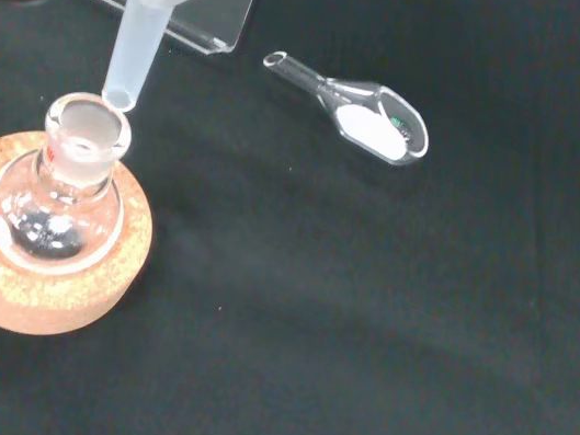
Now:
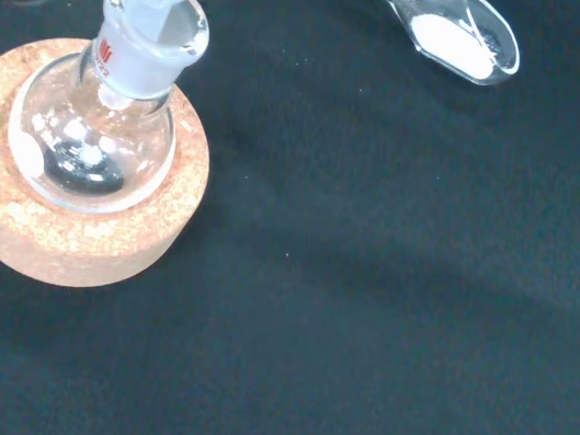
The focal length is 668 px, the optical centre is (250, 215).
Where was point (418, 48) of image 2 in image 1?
[342, 133]
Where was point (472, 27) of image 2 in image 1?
[384, 117]
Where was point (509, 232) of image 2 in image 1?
[415, 291]
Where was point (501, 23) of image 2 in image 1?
[412, 115]
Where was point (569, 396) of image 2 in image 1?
[462, 433]
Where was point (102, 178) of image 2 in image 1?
[62, 245]
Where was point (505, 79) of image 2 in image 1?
[416, 160]
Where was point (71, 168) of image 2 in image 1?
[36, 238]
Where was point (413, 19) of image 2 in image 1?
[338, 109]
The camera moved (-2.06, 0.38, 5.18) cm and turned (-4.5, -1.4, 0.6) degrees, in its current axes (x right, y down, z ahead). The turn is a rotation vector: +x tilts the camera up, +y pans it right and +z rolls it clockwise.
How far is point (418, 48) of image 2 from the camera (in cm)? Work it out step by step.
Match in image 1: (342, 133)
Lens distortion: small
Corrected for the turn = (342, 133) rotated by (4.5, 1.4, -0.6) degrees = (359, 78)
Shift in x = 359 - 418 = -59 px
Pixels from centre = 359 - 250 = 109 px
Depth = (focal length * move right - pixels from centre * move ahead) / shift = (668 * (-2.06) - 109 * 5.18) / (-59) = (-1376.08 - 564.62) / (-59) = -1940.7 / (-59) = 32.9 cm
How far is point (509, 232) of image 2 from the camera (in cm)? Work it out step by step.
Match in image 1: (415, 291)
Lens distortion: small
Corrected for the turn = (415, 291) rotated by (4.5, 1.4, -0.6) degrees = (432, 237)
Shift in x = 432 - 509 = -77 px
Pixels from centre = 432 - 250 = 182 px
Depth = (focal length * move right - pixels from centre * move ahead) / shift = (668 * (-2.06) - 182 * 5.18) / (-77) = (-1376.08 - 942.76) / (-77) = -2318.84 / (-77) = 30.1 cm
